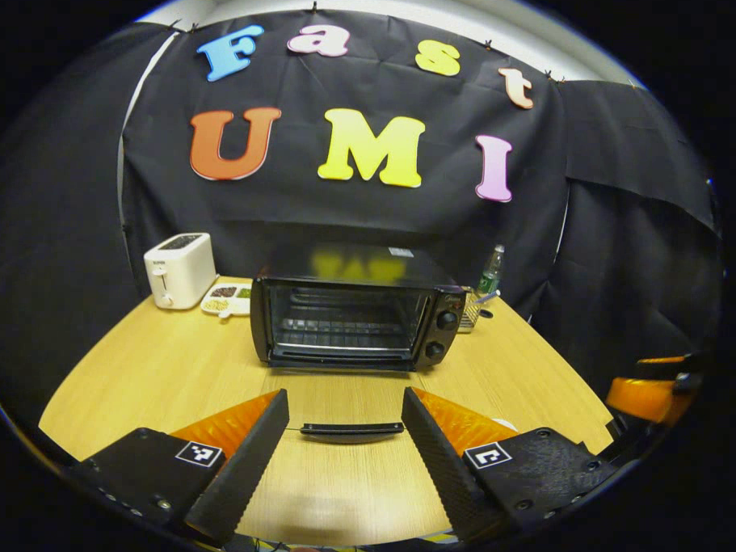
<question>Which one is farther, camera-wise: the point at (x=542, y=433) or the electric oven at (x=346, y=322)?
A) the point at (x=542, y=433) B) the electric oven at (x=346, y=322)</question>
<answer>B</answer>
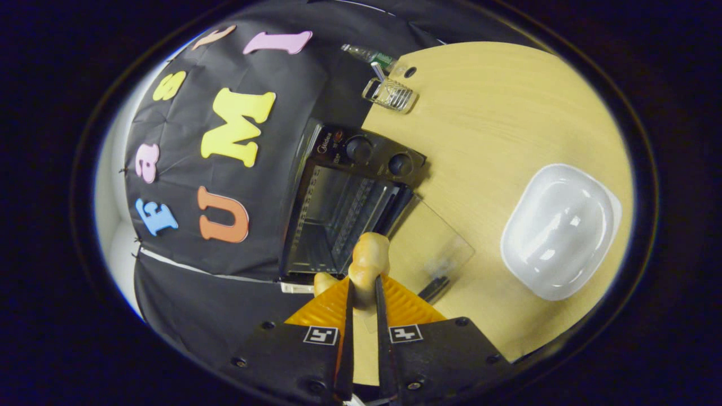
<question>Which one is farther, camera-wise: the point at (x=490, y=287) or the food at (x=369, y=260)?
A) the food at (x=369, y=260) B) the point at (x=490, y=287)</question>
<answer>B</answer>
